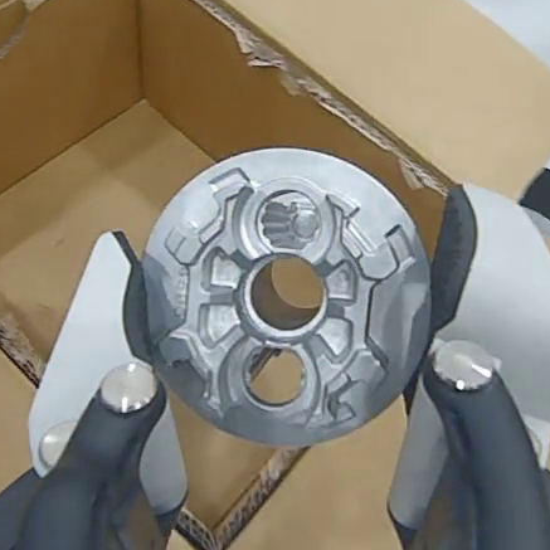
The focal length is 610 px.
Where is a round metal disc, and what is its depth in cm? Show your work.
Pixel: (213, 297)
Edges: (280, 149), (294, 447)
Size in pixels = sqrt((294 - 280)^2 + (447 - 149)^2) = 298 px
Real size: about 5.8 cm
Distance = focal length * real size / size in pixels = 610 * 5.8 / 298 = 11.9 cm
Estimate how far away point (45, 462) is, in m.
0.08
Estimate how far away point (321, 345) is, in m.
0.12
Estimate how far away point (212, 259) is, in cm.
11.9
